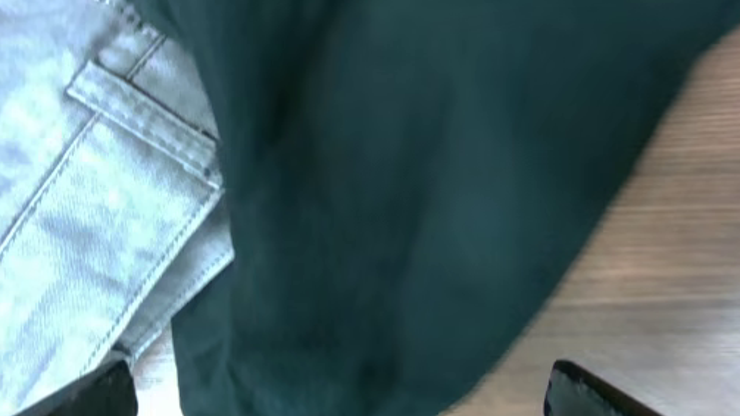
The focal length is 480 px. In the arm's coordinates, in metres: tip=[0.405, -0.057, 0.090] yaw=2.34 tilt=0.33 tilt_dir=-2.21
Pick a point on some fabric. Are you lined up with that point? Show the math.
Fabric: pixel (52, 238)
Going straight down, the gripper lands at: (356, 264)
Offset right in the image ≈ -0.081 m
Offset up in the image ≈ 0.021 m
Image right, in the arm's axes = (cos(yaw), sin(yaw)) = (cos(2.34), sin(2.34)) = (-0.696, 0.718)
Image up, in the arm's axes = (-sin(yaw), cos(yaw)) = (-0.718, -0.696)
Move = offset right · image right + offset up · image up = -0.081 · (-0.696, 0.718) + 0.021 · (-0.718, -0.696) = (0.041, -0.073) m
Target = tip + move = (0.405, -0.057) + (0.041, -0.073) = (0.446, -0.130) m
Distance to move = √(0.041² + (-0.073)²) = 0.084 m
Lined up (within 0.02 m)? 0.084 ≥ 0.02, so no
